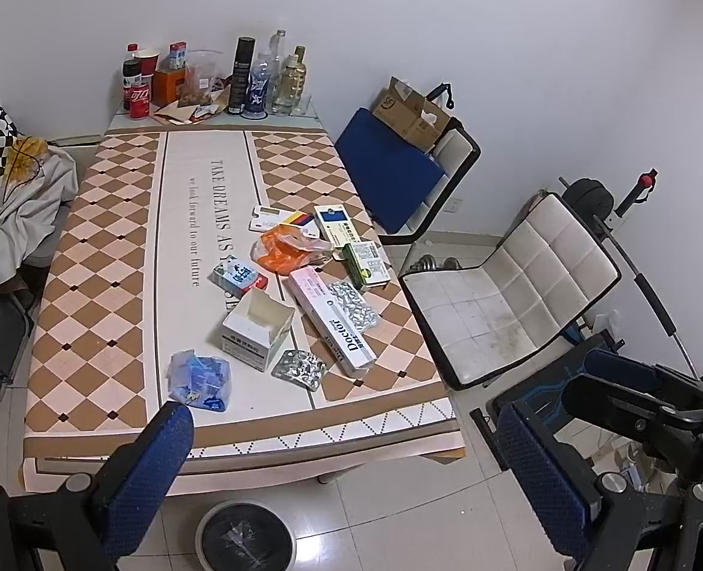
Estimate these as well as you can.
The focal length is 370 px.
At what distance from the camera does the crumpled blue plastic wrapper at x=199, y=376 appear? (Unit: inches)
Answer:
Approx. 19.8 in.
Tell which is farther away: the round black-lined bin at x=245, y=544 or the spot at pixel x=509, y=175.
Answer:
The spot at pixel x=509, y=175.
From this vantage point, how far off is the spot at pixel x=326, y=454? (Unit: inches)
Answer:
Approx. 20.0 in.
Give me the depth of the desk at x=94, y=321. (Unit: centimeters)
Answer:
Approx. 51.0 cm.
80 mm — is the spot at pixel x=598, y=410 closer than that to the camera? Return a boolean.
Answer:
False
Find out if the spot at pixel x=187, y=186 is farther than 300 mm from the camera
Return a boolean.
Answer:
True
